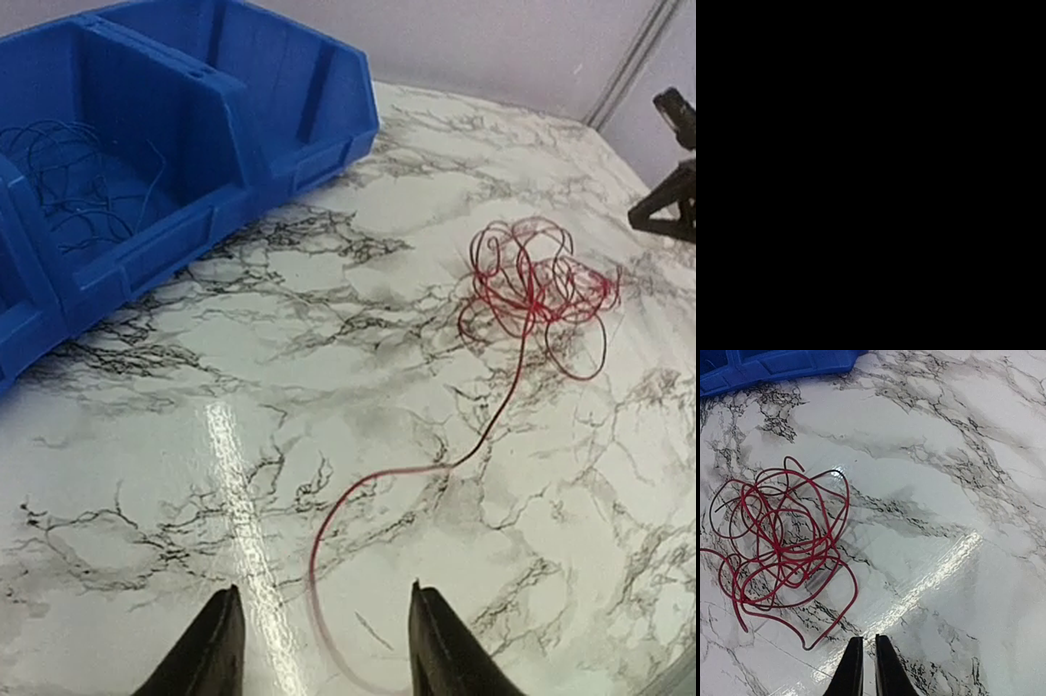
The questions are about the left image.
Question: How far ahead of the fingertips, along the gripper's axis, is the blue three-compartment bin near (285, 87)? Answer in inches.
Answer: approximately 16.4 inches

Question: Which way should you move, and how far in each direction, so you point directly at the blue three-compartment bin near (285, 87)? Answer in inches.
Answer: left: 1.5 inches, up: 5.8 inches

